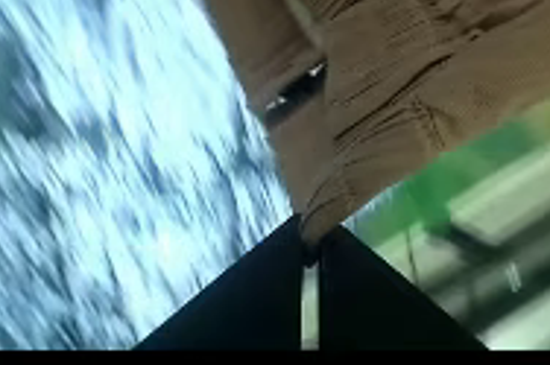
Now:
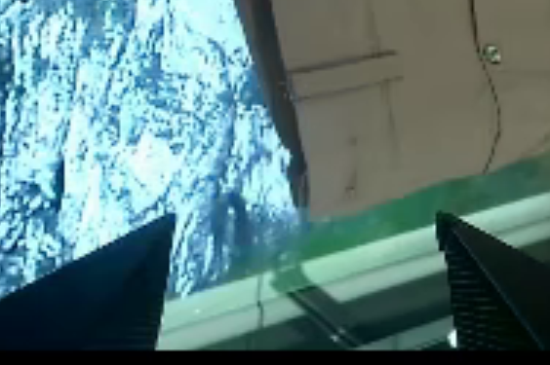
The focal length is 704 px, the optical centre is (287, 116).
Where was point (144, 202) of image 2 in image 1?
[205, 266]
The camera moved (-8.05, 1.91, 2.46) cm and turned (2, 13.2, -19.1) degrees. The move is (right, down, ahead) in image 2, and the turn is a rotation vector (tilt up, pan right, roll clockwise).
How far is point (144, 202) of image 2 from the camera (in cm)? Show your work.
Same point in image 1: (205, 266)
Lens distortion: small
Without the rotation = (205, 266) rotated by (-2, -13.2, 19.1) degrees = (-19, 236)
Parallax in x = -19 − 144 = -163 px
Pixels from centre = -19 − 287 = -306 px
Depth = (focal length × move right − pixels from centre × move ahead) ÷ parallax = (704 × (-8.05) − (-306) × 2.46) ÷ (-163) = (-5667.2 − (-752.76)) ÷ (-163) = -4914.44 ÷ (-163) = 30.1 cm
